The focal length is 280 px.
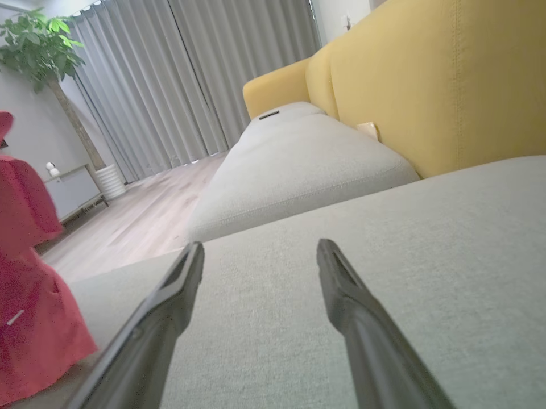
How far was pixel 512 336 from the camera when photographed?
0.562ft

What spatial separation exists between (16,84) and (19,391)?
11.744 feet

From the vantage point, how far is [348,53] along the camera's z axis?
107.8 centimetres

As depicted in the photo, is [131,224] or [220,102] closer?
[131,224]

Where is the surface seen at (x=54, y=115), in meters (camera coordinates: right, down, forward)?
(-2.408, -0.987, 2.985)

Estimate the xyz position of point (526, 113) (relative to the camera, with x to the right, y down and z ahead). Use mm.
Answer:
(421, -151, 484)

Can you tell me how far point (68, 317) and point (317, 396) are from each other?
0.826 feet

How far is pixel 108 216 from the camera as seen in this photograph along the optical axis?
8.305 ft

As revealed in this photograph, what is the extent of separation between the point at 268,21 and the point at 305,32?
0.44 meters

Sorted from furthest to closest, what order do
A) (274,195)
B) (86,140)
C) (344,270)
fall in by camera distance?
(86,140)
(274,195)
(344,270)

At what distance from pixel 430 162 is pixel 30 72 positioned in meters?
3.66

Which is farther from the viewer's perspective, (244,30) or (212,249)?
(244,30)

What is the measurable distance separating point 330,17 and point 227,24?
1.40m

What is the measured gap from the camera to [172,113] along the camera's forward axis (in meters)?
3.66

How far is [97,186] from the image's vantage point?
289.9 cm

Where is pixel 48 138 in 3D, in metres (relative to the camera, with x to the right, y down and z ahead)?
(-2.359, -0.697, 2.830)

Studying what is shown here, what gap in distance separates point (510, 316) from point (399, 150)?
2.047 feet

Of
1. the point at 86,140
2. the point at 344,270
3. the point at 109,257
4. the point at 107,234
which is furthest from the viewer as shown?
the point at 86,140

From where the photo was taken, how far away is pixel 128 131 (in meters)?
3.72

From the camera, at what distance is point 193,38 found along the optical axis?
11.048ft

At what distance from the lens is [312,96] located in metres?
2.39

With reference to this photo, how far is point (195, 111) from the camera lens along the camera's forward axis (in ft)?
12.01

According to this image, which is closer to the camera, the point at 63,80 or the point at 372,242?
the point at 372,242
